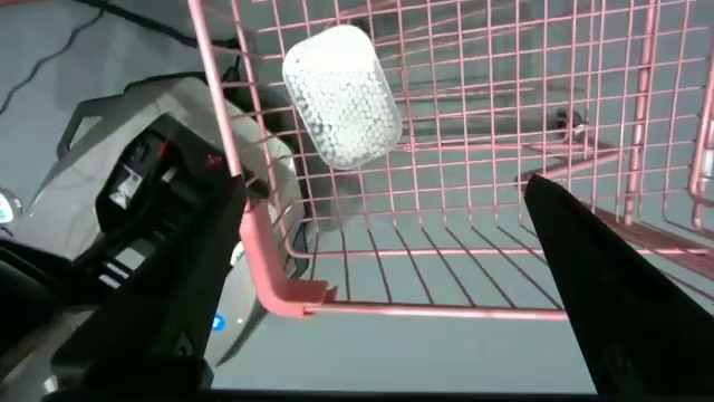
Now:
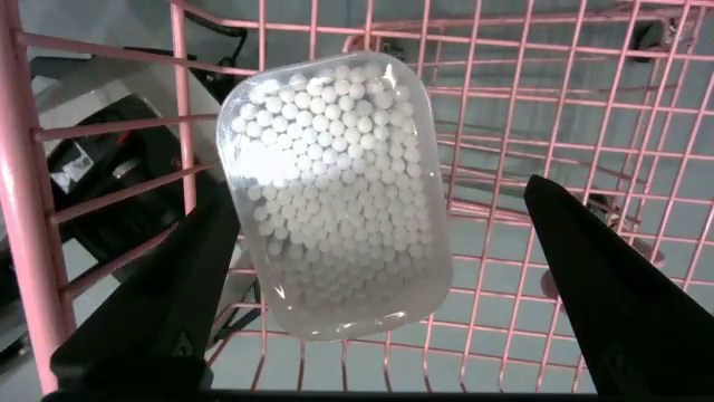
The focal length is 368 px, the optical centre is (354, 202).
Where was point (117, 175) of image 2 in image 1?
[163, 183]
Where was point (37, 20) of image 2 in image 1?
[64, 75]
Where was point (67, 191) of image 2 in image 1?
[125, 206]
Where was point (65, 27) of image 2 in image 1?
[87, 75]
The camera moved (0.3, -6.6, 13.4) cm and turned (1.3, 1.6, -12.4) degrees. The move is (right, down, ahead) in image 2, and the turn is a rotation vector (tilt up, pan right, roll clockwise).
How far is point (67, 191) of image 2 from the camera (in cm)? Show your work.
In image 1: (125, 206)
Lens distortion: small
Without the rotation = (125, 206) rotated by (-1.3, -1.6, 12.4) degrees = (114, 163)
Disparity in x = 114 − 67 = 47 px
Pixels from centre = 114 − 354 = -240 px
Depth = (focal length × move right − pixels from centre × move ahead) / disparity = (368 × 0.3 − (-240) × 13.4) / 47 = (110.4 − (-3216)) / 47 = 3326.4 / 47 = 70.8 cm
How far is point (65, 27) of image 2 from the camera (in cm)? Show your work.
In image 1: (87, 75)
Lens distortion: small
Without the rotation = (87, 75) rotated by (-1.3, -1.6, 12.4) degrees = (107, 26)
Disparity in x = 107 − 65 = 42 px
Pixels from centre = 107 − 354 = -247 px
Depth = (focal length × move right − pixels from centre × move ahead) / disparity = (368 × 0.3 − (-247) × 13.4) / 42 = (110.4 − (-3309.8)) / 42 = 3420.2 / 42 = 81.4 cm
